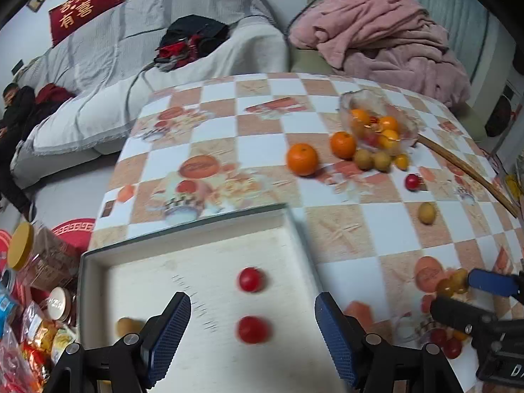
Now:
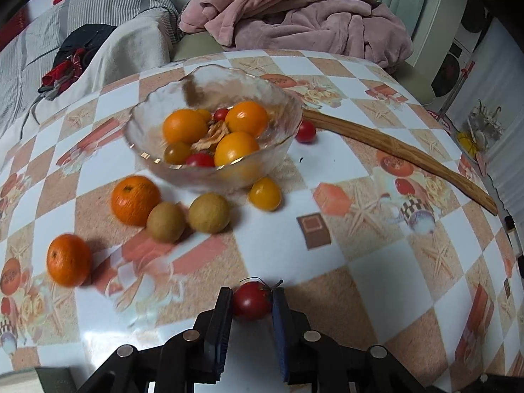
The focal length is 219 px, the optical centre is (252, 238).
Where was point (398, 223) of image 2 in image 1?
[455, 194]
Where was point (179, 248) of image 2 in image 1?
[366, 173]
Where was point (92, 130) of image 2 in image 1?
[274, 100]
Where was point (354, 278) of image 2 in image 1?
[439, 208]
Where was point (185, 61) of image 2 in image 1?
[329, 76]
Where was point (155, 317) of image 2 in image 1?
[359, 199]
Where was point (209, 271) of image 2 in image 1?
[382, 186]
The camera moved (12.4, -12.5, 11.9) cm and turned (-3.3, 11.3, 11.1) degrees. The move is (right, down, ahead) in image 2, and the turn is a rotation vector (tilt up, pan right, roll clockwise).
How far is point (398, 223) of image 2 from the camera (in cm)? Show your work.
Match in image 1: (455, 194)
Lens distortion: too large to triangulate
Estimated depth ≈ 15.4 cm
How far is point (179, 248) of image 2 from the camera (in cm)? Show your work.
Match in image 1: (366, 173)
Lens distortion: too large to triangulate
Estimated depth ≈ 14.0 cm
